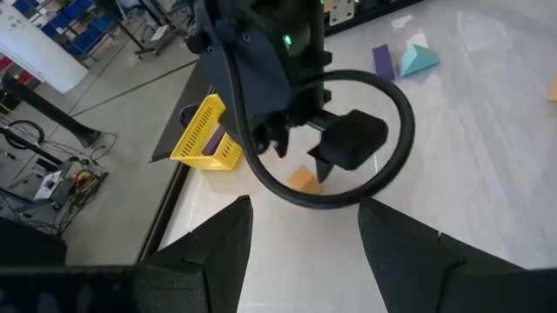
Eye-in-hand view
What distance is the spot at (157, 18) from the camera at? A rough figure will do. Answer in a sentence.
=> In this image, the depth of the spot at (157, 18) is roughly 4122 millimeters.
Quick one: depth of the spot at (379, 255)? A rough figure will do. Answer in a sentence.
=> The camera sees the spot at (379, 255) at a depth of 88 millimeters.
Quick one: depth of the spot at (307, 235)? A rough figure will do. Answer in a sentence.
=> The spot at (307, 235) has a depth from the camera of 337 millimeters.
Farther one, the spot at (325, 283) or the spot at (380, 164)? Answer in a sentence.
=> For the spot at (325, 283) versus the spot at (380, 164), the deeper object is the spot at (380, 164).
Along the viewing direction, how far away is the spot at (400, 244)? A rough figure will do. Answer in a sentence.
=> Along the camera's viewing axis, the spot at (400, 244) is 76 millimeters out.
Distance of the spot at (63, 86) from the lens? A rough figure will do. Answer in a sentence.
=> The estimated depth of the spot at (63, 86) from the camera is 4571 millimeters.
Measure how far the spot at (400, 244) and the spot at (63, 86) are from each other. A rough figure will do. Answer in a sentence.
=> The vector from the spot at (400, 244) to the spot at (63, 86) has a length of 5888 millimeters.
